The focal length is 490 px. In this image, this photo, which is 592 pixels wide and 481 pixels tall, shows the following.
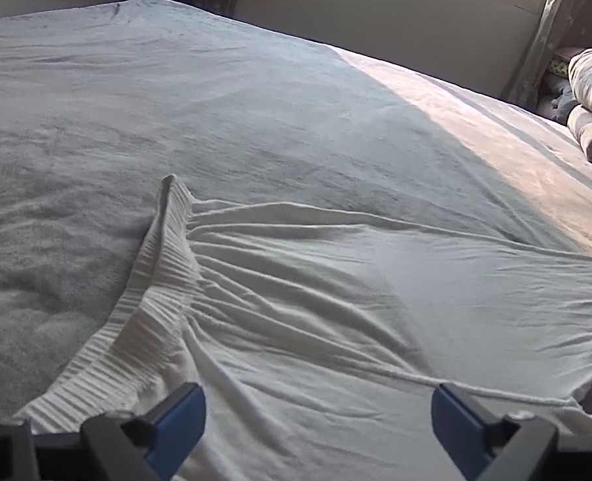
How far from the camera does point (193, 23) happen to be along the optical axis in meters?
1.279

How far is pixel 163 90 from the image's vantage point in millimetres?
603

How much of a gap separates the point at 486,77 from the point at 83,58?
86.54 inches

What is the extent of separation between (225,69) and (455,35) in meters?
1.949

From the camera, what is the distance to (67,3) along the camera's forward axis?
1.888m

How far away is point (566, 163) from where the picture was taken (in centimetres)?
88.1

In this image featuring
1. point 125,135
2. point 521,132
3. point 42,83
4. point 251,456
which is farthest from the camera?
point 521,132

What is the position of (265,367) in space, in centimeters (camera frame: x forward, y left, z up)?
(22.4, 1.4, -5.9)

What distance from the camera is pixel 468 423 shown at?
10.8 centimetres

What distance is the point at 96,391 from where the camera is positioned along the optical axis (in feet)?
0.584

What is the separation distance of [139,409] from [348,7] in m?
2.572

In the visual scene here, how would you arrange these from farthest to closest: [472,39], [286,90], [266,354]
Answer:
[472,39]
[286,90]
[266,354]

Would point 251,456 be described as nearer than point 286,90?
Yes

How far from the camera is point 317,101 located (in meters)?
0.742

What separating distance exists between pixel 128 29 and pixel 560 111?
1564mm

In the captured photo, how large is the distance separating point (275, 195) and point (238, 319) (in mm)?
176

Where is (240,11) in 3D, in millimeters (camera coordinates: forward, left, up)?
(2476, 310, 1256)

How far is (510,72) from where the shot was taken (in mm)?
2309

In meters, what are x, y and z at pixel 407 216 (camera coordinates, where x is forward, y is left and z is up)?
(0.428, -0.099, 0.021)

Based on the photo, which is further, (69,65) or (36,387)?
(69,65)

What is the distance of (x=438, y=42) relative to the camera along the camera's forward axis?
2.351 meters

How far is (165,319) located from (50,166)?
206 millimetres

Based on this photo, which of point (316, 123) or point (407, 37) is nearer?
point (316, 123)
